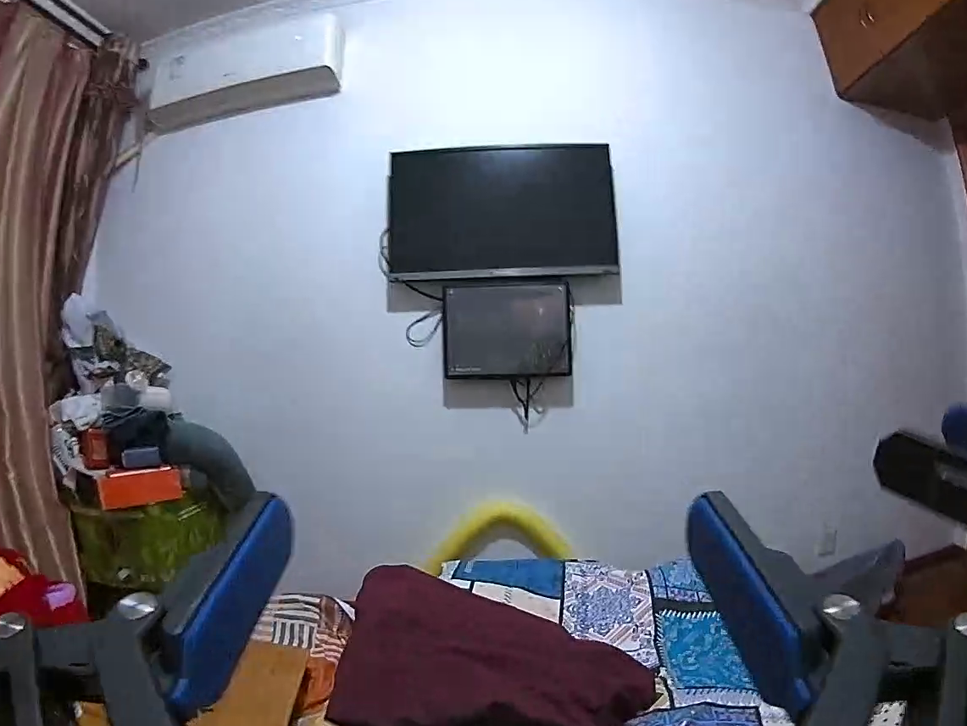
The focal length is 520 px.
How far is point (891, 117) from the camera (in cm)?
160.2
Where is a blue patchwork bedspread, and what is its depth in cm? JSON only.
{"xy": [700, 656], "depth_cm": 70.2}
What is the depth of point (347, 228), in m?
1.69
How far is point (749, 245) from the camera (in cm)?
162.7
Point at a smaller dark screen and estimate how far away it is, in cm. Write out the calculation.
Position in the image: (509, 330)
Edges: (443, 331), (569, 329)
Span in pixels = sqrt((569 - 443)^2 + (331 - 329)^2) = 126 px
Real span: about 38.8 cm
Distance = focal length * real span / span in pixels = 520 * 38.8 / 126 = 160.1 cm
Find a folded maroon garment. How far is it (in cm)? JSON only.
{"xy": [488, 656], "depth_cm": 47.3}
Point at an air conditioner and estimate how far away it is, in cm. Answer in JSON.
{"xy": [247, 75], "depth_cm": 154.7}
